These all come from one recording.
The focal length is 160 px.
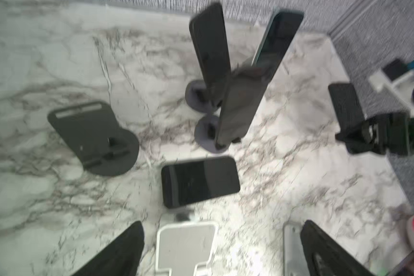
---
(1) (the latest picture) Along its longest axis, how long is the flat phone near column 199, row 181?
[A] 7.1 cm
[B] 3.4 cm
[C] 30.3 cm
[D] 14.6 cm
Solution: [D]
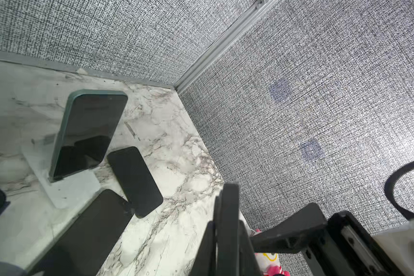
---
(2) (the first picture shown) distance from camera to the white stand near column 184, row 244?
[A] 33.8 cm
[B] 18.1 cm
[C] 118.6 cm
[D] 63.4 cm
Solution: [B]
